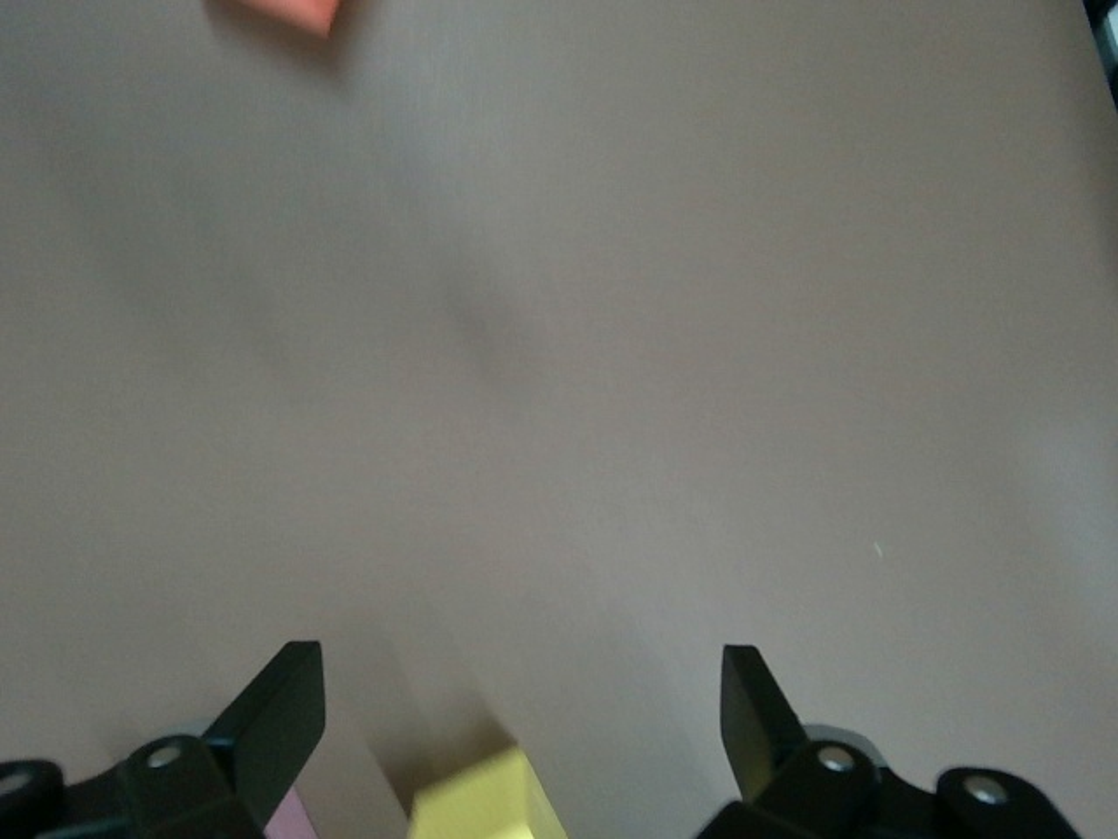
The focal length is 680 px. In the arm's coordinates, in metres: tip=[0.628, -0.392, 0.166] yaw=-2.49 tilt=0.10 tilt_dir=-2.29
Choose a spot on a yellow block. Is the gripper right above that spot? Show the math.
Yellow block: pixel (481, 796)
Spot straight below the gripper: (509, 531)
Offset right in the picture ≈ -0.017 m
Offset up in the picture ≈ -0.126 m
Picture right, in the arm's axes = (cos(yaw), sin(yaw)) = (cos(-2.49), sin(-2.49)) = (-0.795, -0.606)
Picture up, in the arm's axes = (-sin(yaw), cos(yaw)) = (0.606, -0.795)
Move = offset right · picture right + offset up · picture up = -0.017 · (-0.795, -0.606) + (-0.126) · (0.606, -0.795) = (-0.063, 0.110) m
Target = tip + move = (0.628, -0.392) + (-0.063, 0.110) = (0.565, -0.282) m
Length of the move = √((-0.063)² + 0.110²) = 0.127 m
Lined up (within 0.02 m)? 0.127 ≥ 0.02, so no
